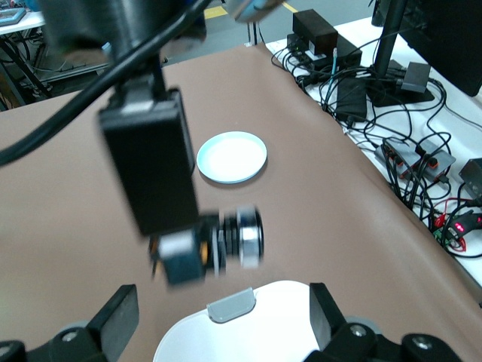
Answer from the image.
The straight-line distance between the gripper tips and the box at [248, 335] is 23.9 cm.
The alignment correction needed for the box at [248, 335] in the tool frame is 2.0 cm to the right and 15.4 cm down.
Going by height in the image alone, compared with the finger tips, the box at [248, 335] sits lower.
